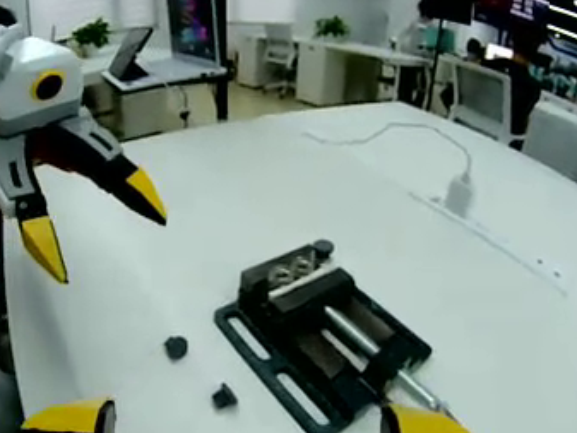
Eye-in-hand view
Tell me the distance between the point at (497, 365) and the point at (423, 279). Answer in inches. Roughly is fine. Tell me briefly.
Approximately 5 inches.
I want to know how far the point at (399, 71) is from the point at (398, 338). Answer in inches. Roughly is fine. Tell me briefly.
~152 inches
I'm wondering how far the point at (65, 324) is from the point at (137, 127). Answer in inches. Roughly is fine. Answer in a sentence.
I'd say 113 inches.
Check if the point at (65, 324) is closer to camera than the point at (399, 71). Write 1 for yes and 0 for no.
1
